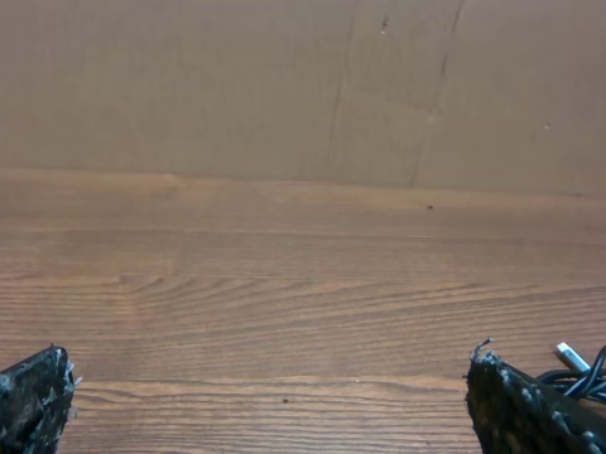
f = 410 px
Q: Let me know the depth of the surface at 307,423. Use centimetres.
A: 27.5 cm or so.
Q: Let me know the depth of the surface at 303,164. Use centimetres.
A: 62.8 cm or so.
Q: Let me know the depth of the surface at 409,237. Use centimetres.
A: 52.0 cm or so.
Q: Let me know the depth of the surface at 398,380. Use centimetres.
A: 31.9 cm or so.
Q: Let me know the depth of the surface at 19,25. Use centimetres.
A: 47.6 cm or so.
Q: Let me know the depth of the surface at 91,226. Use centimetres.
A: 45.0 cm or so.
